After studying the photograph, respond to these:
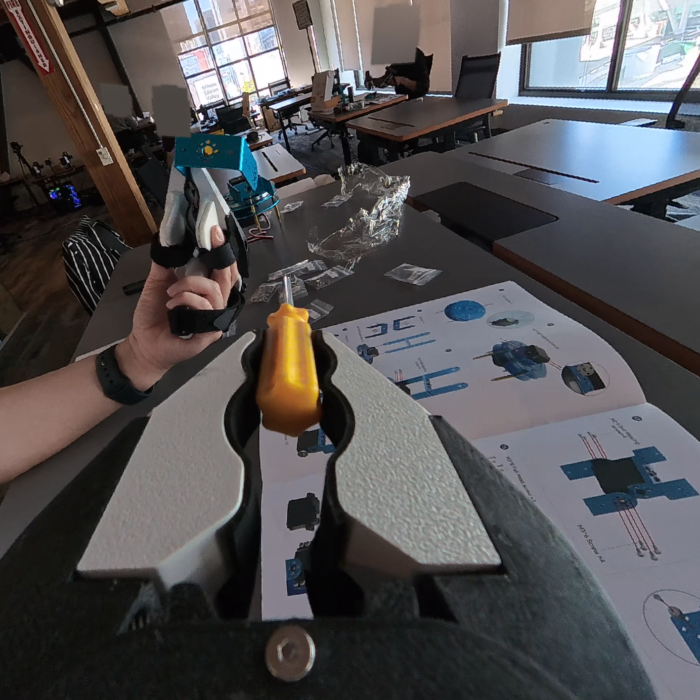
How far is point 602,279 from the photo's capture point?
18.04 inches

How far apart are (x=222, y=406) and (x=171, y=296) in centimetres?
30.6

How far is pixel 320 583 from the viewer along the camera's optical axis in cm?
23.9

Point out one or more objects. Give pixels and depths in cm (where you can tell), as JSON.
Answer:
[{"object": "crumpled clear wrapper", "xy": [368, 210]}, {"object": "open instruction booklet", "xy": [547, 462], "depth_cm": 28.7}, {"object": "dark table", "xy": [547, 273], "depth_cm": 49.0}, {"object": "blue assembly", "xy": [250, 197]}, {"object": "blue bracket", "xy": [216, 155], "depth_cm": 32.4}, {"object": "screwdriver", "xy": [289, 378], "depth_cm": 10.0}]

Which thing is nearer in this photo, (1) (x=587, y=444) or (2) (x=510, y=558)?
(2) (x=510, y=558)

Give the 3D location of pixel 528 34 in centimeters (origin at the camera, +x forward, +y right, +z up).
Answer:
(445.3, 168.5, 307.1)

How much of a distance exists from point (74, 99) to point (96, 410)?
3777 mm

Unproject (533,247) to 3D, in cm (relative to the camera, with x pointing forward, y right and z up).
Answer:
(54.0, 21.6, 12.2)

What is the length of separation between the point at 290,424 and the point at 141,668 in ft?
0.20

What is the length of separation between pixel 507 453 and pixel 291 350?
0.23 meters

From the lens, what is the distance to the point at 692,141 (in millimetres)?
1879

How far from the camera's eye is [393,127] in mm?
3034

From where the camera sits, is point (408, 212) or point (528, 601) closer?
point (528, 601)

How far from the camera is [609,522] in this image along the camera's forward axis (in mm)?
251

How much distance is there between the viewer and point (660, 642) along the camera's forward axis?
204 mm

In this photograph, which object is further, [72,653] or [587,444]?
[587,444]

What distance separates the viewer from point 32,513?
1.046 feet

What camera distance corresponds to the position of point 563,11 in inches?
160.55
